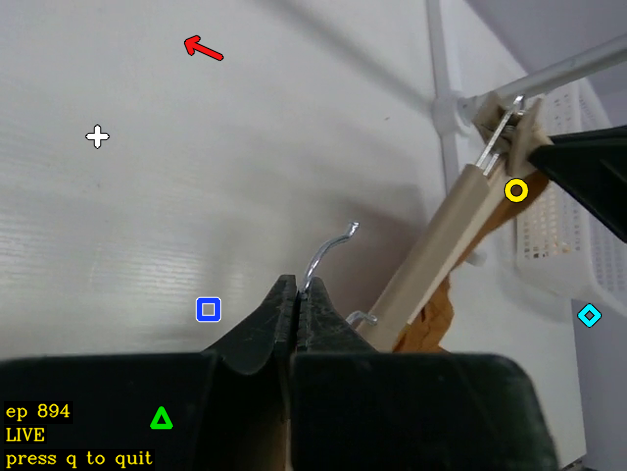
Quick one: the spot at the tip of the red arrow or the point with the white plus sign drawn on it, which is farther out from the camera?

The spot at the tip of the red arrow.

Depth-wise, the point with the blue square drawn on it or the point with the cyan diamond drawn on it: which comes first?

The point with the blue square drawn on it.

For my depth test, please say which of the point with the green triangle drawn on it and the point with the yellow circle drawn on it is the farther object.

The point with the yellow circle drawn on it.

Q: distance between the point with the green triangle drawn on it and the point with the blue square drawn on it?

8.7 inches.

